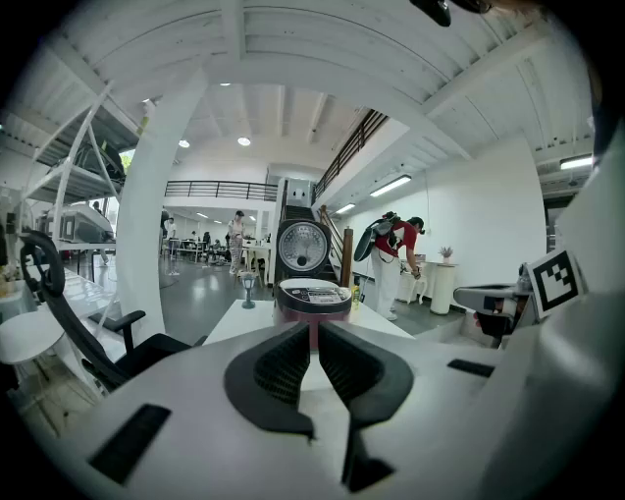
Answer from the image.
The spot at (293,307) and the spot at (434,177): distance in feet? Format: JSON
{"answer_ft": 11.0}
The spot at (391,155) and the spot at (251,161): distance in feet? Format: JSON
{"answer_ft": 18.6}
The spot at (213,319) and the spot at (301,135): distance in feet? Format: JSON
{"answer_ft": 22.7}
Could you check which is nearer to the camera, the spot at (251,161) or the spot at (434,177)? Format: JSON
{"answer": "spot at (434,177)"}
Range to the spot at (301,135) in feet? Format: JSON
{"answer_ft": 17.5}
